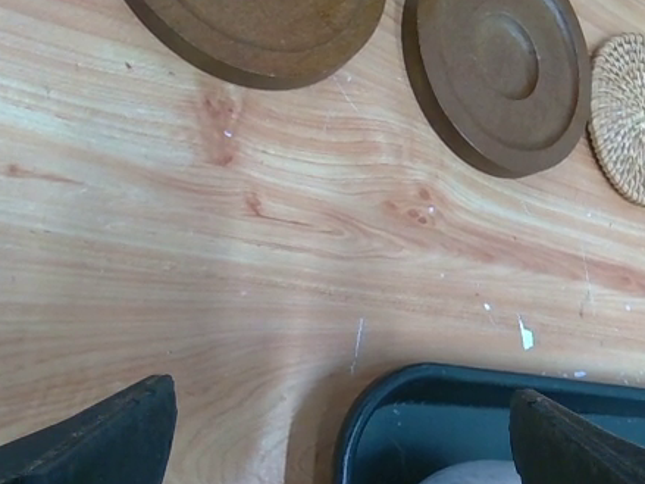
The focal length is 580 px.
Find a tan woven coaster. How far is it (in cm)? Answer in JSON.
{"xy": [642, 128], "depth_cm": 31.5}
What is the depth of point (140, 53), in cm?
19.0
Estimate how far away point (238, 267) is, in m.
0.20
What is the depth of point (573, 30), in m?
0.28
